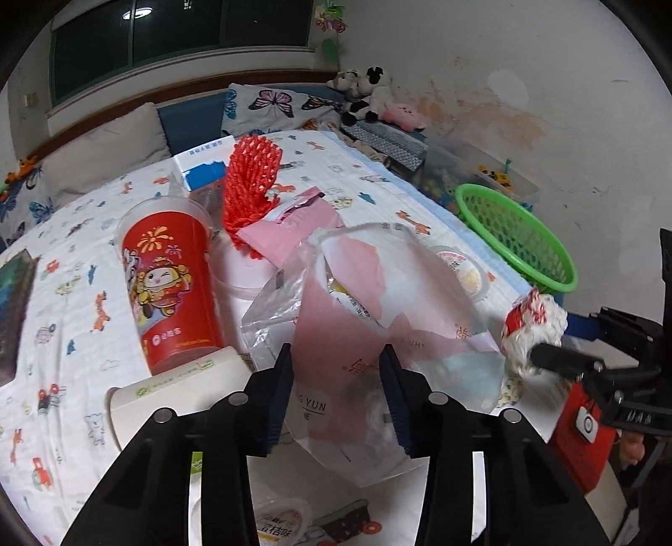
Given point 413,298 and point 452,426, return the one closer to the camera. Reply in plain English. Pretty sure it's point 452,426.
I'm wondering how far point 312,171 is from point 518,283. (in cm) A rough figure will do. Reply in plain English. Around 34 cm.
Out of point 466,344 and point 312,171, which is closer in? Reply in plain English. That would be point 466,344.
Which is at a greater distance from the camera, point 518,283 or point 120,346? Reply in plain English. Point 518,283 is the farther one.
I want to know how far point 452,426 is from point 120,346. (in cm) A rough figure will do. Reply in plain English. I'd say 24 cm.
What's the distance to point 284,328 from the camera position, in cm? A rough figure will do. Reply in plain English. I'd say 14 cm.
